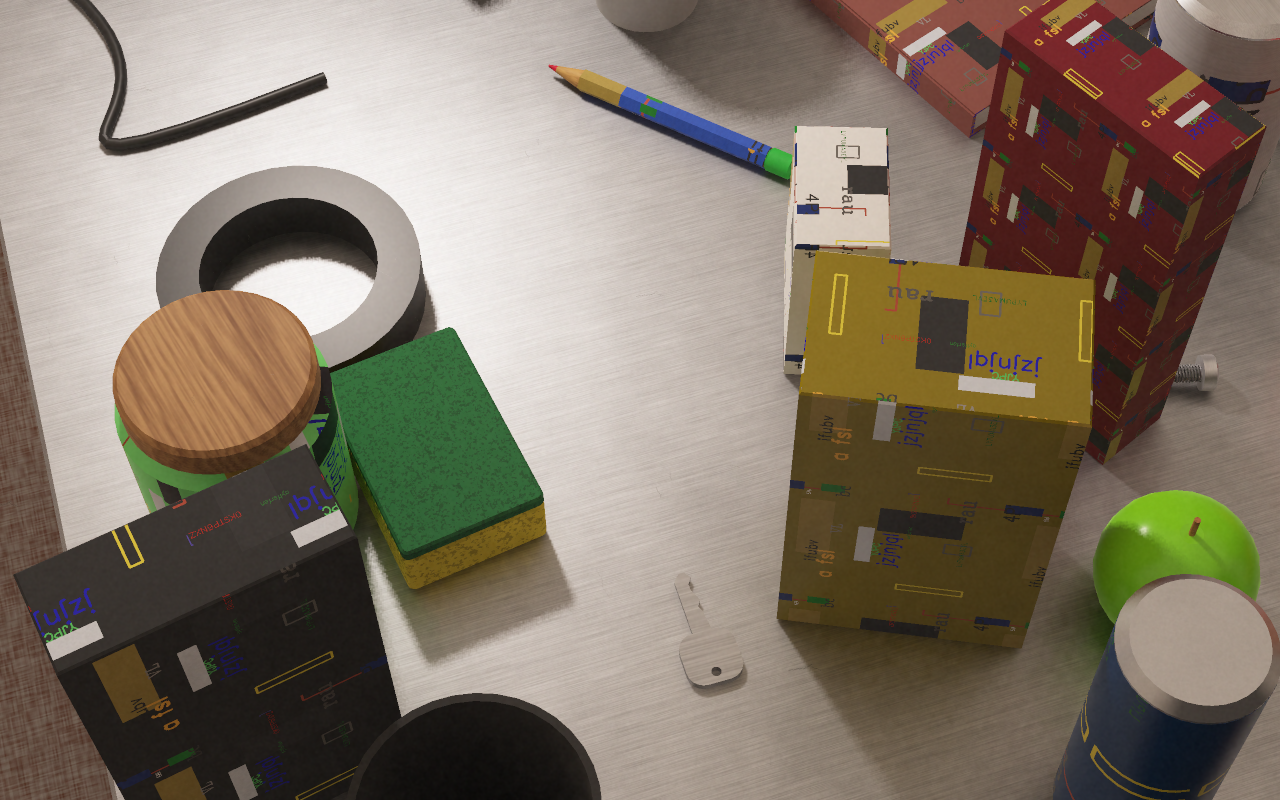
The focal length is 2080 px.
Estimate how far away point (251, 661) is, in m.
0.669
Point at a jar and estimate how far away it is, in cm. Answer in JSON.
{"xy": [225, 397], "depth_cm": 74.8}
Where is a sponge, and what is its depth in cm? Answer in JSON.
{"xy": [436, 458], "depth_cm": 82.2}
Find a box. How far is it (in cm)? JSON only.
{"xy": [934, 445], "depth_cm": 69.7}
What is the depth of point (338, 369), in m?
0.859
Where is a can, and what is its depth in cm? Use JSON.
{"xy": [1172, 694], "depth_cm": 65.0}
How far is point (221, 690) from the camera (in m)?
0.673
